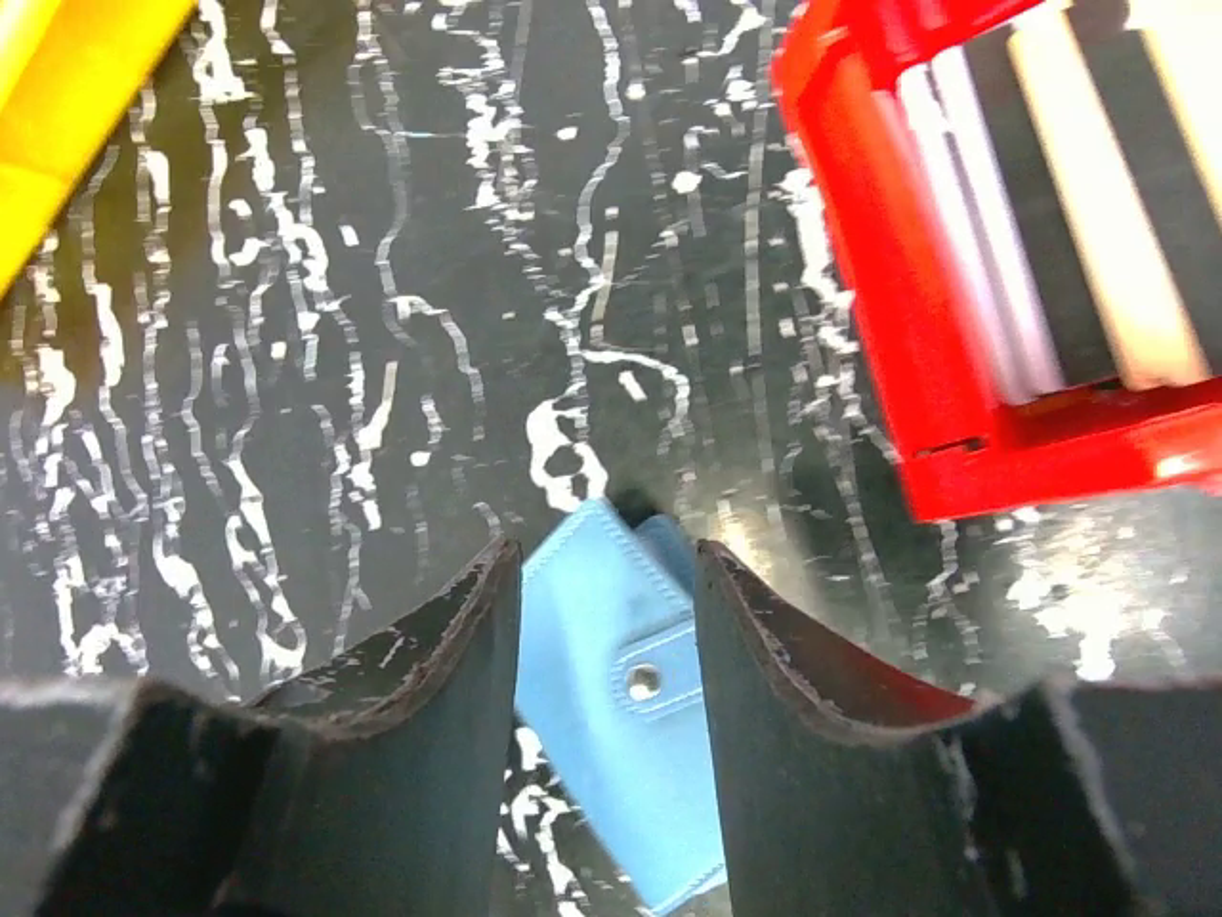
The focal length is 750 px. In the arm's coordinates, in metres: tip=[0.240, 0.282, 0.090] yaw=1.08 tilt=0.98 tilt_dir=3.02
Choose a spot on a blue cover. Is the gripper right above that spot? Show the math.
Blue cover: pixel (604, 583)
Going straight down, the gripper lands at: (748, 535)
Offset right in the image ≈ -0.038 m
Offset up in the image ≈ -0.014 m
Image right, in the arm's axes = (cos(yaw), sin(yaw)) = (cos(1.08), sin(1.08)) = (0.471, 0.882)
Image up, in the arm's axes = (-sin(yaw), cos(yaw)) = (-0.882, 0.471)
Move = offset right × image right + offset up × image up = -0.038 × (0.471, 0.882) + (-0.014) × (-0.882, 0.471) = (-0.006, -0.040) m
Target = tip + move = (0.240, 0.282) + (-0.006, -0.040) = (0.234, 0.242) m
Length of the move = √((-0.006)² + (-0.040)²) = 0.040 m
Lined up (within 0.02 m)? 0.040 ≥ 0.02, so no
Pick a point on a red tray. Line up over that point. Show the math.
Red tray: pixel (978, 453)
Going straight down, the gripper lands at: (748, 535)
Offset right in the image ≈ 0.065 m
Offset up in the image ≈ 0.021 m
Image right, in the arm's axes = (cos(yaw), sin(yaw)) = (cos(1.08), sin(1.08)) = (0.471, 0.882)
Image up, in the arm's axes = (-sin(yaw), cos(yaw)) = (-0.882, 0.471)
Move = offset right × image right + offset up × image up = 0.065 × (0.471, 0.882) + 0.021 × (-0.882, 0.471) = (0.012, 0.067) m
Target = tip + move = (0.240, 0.282) + (0.012, 0.067) = (0.252, 0.349) m
Length of the move = √(0.012² + 0.067²) = 0.068 m
Lined up before the move (within 0.02 m)? 0.068 ≥ 0.02, so no
